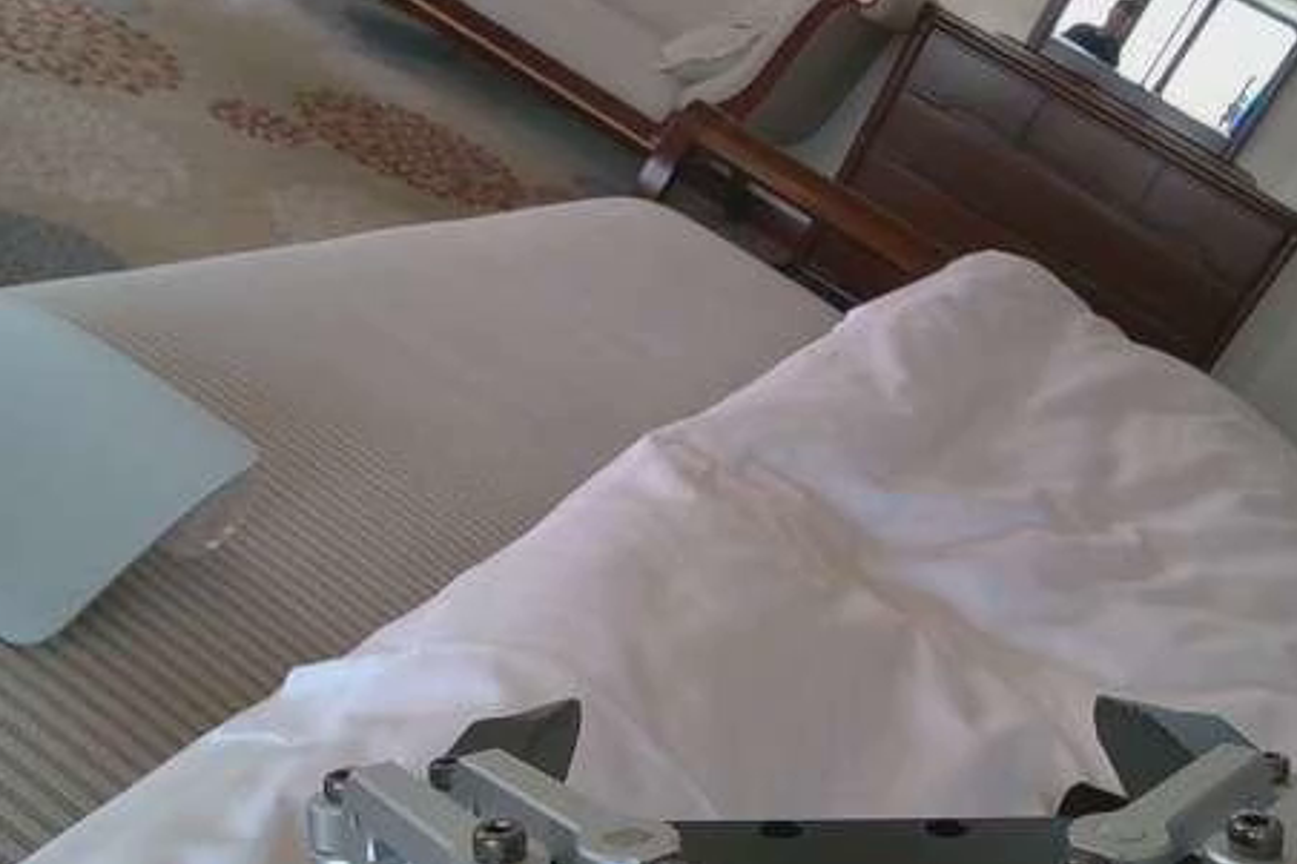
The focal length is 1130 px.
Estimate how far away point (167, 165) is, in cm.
201.0
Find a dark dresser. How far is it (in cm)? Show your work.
Pixel: (988, 147)
Opposite edges: (881, 94), (1259, 300)
Size in pixels = sqrt((1259 - 881)^2 + (300 - 94)^2) = 430 px
Real size ≈ 113.7 cm
Distance = focal length * real size / size in pixels = 1130 * 113.7 / 430 = 298.8 cm
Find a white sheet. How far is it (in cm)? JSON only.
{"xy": [853, 592], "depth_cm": 57.1}
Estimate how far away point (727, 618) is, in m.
0.441
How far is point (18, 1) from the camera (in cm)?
228.7
